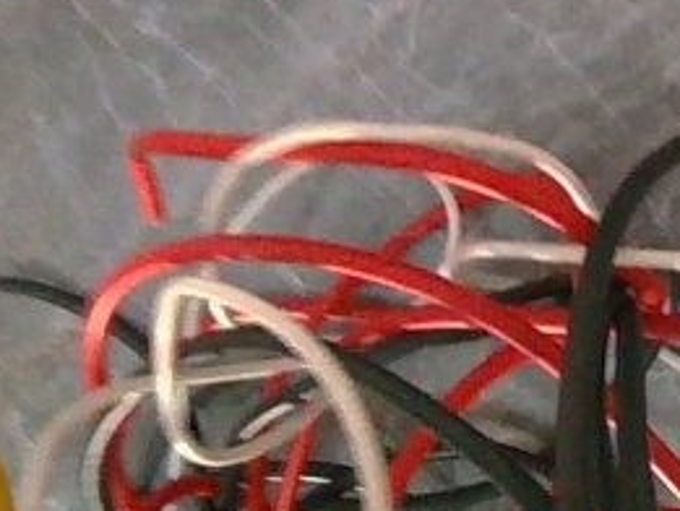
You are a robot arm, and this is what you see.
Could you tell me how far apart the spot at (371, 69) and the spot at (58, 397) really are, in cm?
~10 centimeters
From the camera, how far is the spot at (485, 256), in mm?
~168 millimeters
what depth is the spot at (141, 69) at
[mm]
~194 millimeters
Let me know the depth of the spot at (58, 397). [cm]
~22 centimeters
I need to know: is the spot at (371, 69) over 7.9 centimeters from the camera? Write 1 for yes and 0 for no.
1
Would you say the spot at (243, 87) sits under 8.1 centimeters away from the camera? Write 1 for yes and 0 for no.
0
